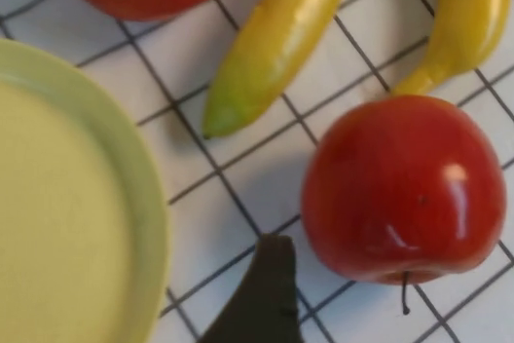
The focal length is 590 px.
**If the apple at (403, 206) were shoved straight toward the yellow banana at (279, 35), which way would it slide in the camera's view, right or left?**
left

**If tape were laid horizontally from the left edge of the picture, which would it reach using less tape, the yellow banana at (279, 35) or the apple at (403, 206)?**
the yellow banana

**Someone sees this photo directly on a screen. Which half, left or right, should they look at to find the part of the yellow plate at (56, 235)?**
left

